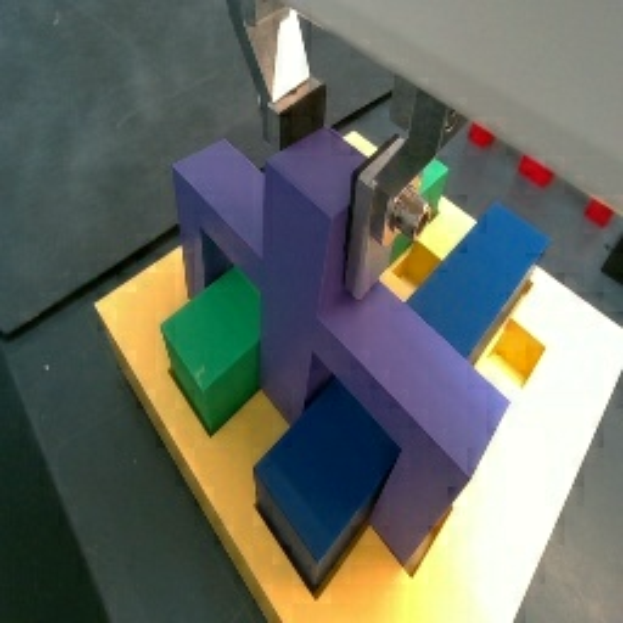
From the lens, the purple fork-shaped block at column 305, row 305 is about 14.0 cm away.
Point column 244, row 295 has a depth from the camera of 19.3 cm.
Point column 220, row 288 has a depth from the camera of 19.4 cm.
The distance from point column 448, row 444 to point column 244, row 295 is 11.3 cm.
